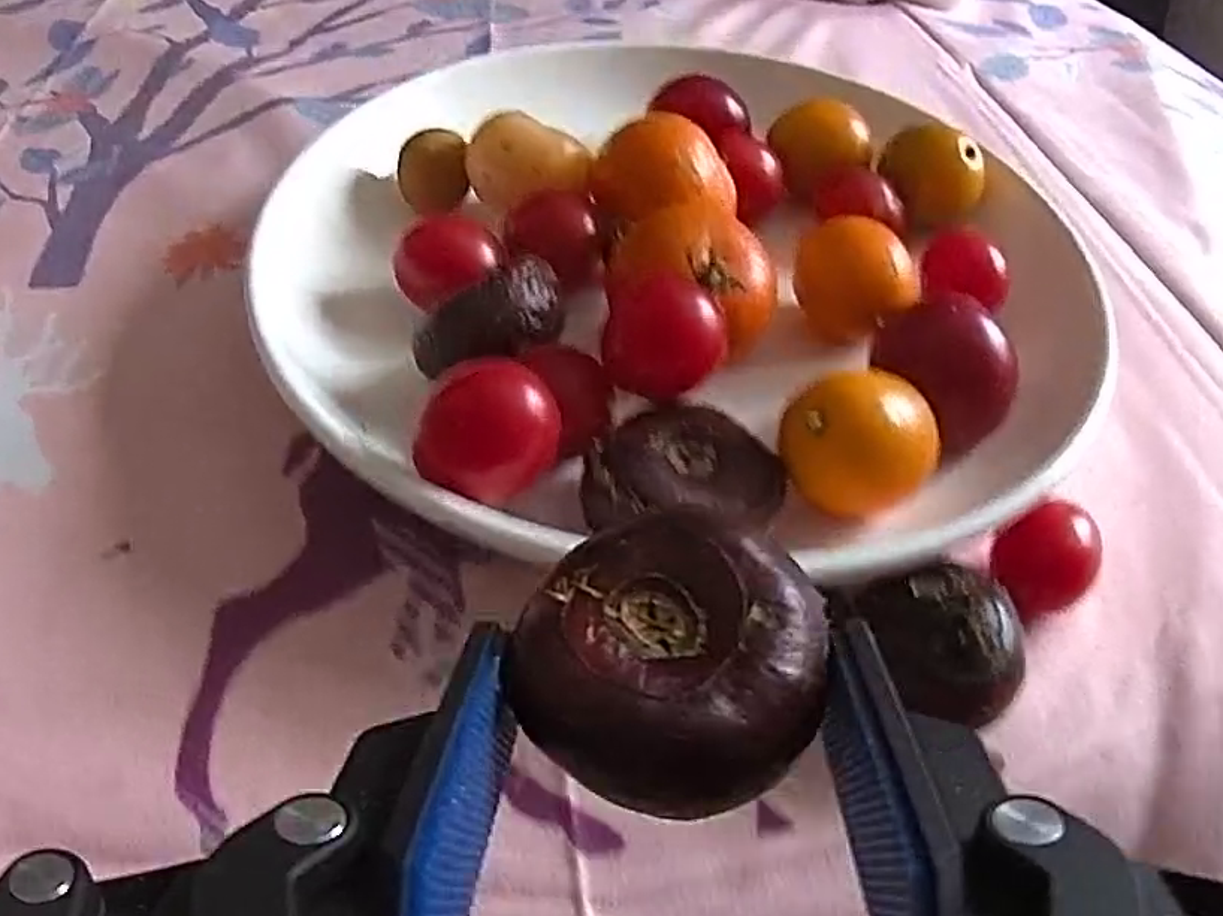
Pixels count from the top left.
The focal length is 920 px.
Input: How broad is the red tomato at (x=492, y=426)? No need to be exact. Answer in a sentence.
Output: The red tomato at (x=492, y=426) measures 3 centimeters across.
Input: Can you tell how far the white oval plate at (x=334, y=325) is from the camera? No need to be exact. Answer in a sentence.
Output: The camera sees the white oval plate at (x=334, y=325) at a depth of 25 centimeters.
